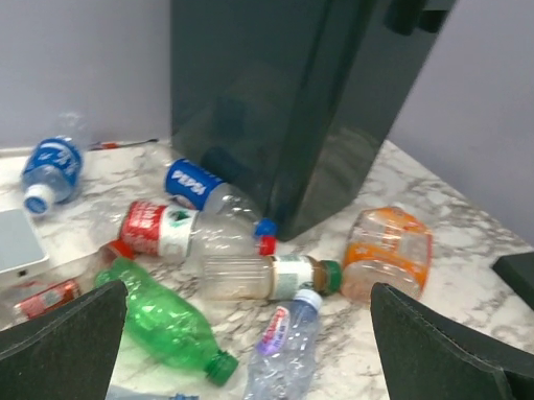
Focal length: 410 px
<question>Quick one, camera's view: which side of the blue label @ column 190, row 183 is farther from the gripper, left or right?
A. left
B. right</question>
<answer>A. left</answer>
<question>If you nudge a selection box from the blue label @ column 190, row 183 to the orange juice bottle @ column 390, row 244 on this image using arrow keys, do you press right or left?
A. left
B. right</question>
<answer>B. right</answer>
<question>With +z pointing forward from the camera, does the red label @ column 62, row 292 have the greater z coordinate compared with the blue label @ column 190, row 183?
A. no
B. yes</question>
<answer>A. no</answer>
<question>After rotating this photo by 360 degrees, is the orange juice bottle @ column 390, row 244 to the left or right of the red label @ column 62, row 292?
A. left
B. right</question>
<answer>B. right</answer>
<question>If you push the red label @ column 62, row 292 toward the centre of the photo, on which side of it are you, right or left?
A. left
B. right</question>
<answer>A. left</answer>
